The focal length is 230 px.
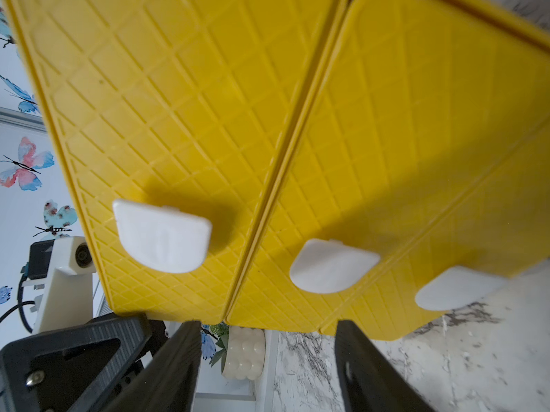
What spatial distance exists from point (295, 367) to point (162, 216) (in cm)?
38.6

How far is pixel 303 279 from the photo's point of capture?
0.114 metres

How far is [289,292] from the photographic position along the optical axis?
0.135 meters

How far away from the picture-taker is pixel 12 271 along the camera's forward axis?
1.833 ft

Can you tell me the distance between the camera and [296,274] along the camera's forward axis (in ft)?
0.366

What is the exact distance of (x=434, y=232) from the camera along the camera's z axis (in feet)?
0.346

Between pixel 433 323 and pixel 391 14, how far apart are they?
0.195 m

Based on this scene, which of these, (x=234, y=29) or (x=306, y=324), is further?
(x=306, y=324)

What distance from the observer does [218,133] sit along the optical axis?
0.224 ft

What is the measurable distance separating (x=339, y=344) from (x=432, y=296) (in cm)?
6.9

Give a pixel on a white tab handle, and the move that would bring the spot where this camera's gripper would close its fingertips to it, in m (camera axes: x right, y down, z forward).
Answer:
(162, 236), offset (-0.038, -0.039, -0.009)

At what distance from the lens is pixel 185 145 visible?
0.231ft

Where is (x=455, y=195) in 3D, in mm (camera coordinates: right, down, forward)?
(68, -4, 92)

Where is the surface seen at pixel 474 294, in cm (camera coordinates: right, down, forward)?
(10.3, 4.2, 12.6)

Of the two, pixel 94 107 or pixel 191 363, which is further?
pixel 191 363

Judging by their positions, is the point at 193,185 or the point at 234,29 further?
the point at 193,185

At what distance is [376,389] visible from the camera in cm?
6.5

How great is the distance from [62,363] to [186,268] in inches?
4.81
